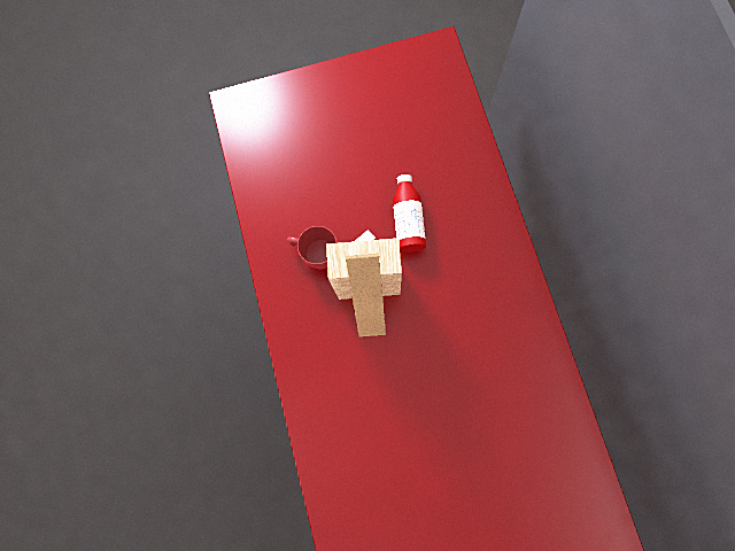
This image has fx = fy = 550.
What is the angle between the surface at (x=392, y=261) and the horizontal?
0 degrees
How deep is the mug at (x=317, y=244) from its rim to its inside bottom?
2.6 inches
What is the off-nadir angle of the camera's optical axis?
13 degrees
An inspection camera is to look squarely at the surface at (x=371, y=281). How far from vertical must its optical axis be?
69 degrees
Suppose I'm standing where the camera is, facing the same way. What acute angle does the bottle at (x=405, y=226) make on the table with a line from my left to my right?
85 degrees
